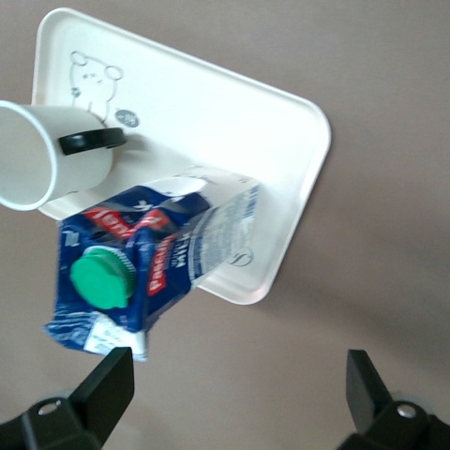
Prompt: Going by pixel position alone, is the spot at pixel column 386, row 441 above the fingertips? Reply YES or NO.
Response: NO

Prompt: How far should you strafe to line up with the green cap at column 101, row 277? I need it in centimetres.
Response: left by 7.4

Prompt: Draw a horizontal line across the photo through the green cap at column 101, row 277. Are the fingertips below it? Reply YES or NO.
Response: YES

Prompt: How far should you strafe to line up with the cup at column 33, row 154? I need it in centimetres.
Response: left by 23.3

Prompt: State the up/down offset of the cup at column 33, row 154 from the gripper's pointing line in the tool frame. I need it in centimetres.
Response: up by 11.0

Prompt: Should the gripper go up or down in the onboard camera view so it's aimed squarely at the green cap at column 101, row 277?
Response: up

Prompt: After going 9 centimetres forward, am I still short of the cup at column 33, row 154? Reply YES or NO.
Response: YES

